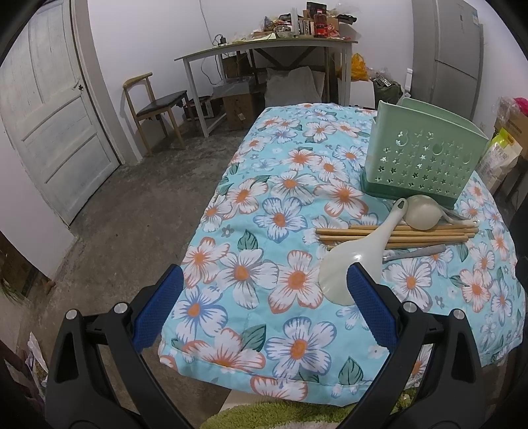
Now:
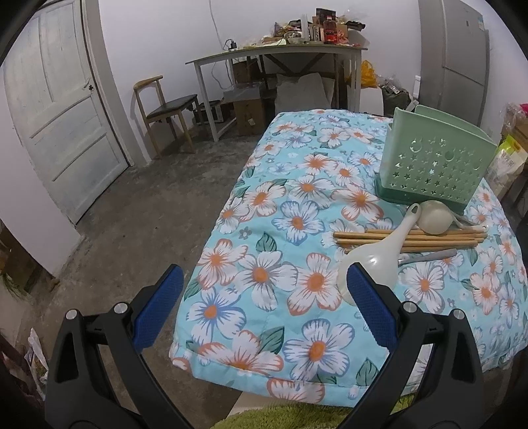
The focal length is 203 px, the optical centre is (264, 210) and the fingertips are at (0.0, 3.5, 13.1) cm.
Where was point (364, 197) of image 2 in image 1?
[348, 192]
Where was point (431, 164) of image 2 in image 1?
[419, 158]
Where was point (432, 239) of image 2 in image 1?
[419, 235]
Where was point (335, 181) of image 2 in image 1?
[319, 176]
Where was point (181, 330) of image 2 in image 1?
[167, 329]
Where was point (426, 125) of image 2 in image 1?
[413, 118]
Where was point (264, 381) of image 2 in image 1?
[247, 379]
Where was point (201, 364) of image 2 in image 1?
[185, 361]
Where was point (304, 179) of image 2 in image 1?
[287, 174]
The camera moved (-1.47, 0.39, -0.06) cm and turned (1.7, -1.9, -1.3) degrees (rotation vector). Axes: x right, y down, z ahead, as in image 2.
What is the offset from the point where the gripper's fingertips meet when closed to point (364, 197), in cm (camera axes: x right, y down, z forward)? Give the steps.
Match in image 1: (348, 192)
Lens distortion: small
Without the rotation = (348, 192) rotated by (-1.7, 1.9, 1.3) degrees = (356, 200)
Parallax in x = 356 - 364 = -8 px, too small to triangulate
Depth ≈ 25.2 cm
Right of the camera ≈ 13.5 cm
Down from the camera ≈ -1.8 cm
Offset = (right, down, depth) - fingertips = (13.5, -1.8, 25.2) - (0.0, 3.5, 13.1) = (13.5, -5.3, 12.1) cm
Between the fingers? no
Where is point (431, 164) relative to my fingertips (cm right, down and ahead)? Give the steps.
Match in image 1: (419, 158)
Lens distortion: too large to triangulate
Depth ≈ 20.5 cm
Right of the camera ≈ 23.2 cm
Down from the camera ≈ -6.3 cm
Offset = (right, down, depth) - fingertips = (23.2, -6.3, 20.5) - (0.0, 3.5, 13.1) = (23.2, -9.8, 7.4) cm
Between the fingers? no
